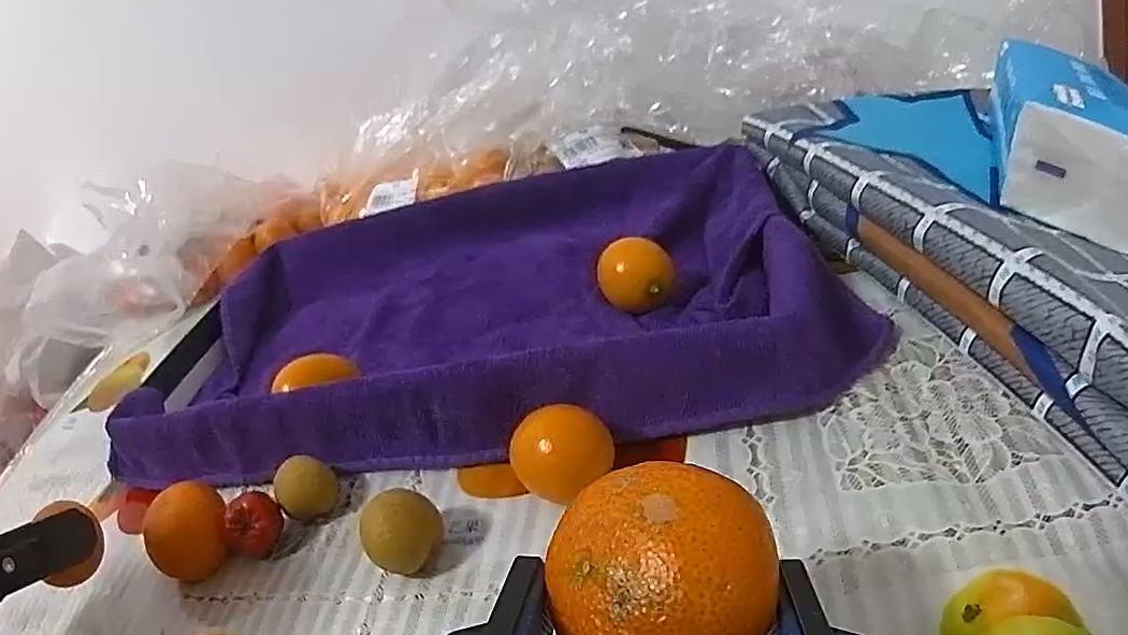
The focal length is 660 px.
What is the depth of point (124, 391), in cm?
36.0
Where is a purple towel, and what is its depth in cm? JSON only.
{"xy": [470, 309], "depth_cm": 32.3}
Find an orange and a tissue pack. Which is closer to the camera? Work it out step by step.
Orange: at (660, 561), depth ≈ 9.8 cm
Tissue pack: at (1089, 163), depth ≈ 23.2 cm
Compare the depths: 9.8 < 23.2
Closer to the camera: orange
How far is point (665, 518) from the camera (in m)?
0.102
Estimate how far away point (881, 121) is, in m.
0.336
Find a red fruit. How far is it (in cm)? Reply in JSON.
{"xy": [255, 518], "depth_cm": 20.5}
